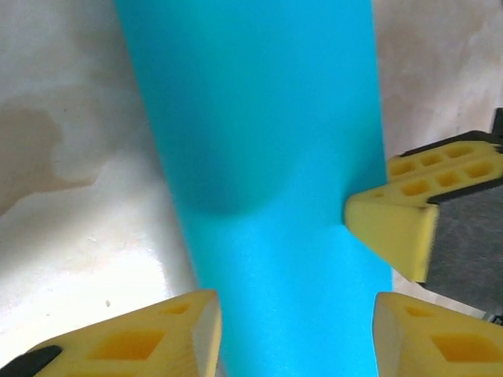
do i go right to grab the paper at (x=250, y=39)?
no
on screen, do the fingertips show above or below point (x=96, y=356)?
The fingertips appear above point (x=96, y=356) in the image.
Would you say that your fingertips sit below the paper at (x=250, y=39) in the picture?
Yes.
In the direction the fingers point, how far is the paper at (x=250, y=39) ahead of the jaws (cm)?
4.3 cm ahead.
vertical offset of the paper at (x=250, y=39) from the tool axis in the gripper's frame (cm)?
It's 5.9 cm up in the gripper's frame.
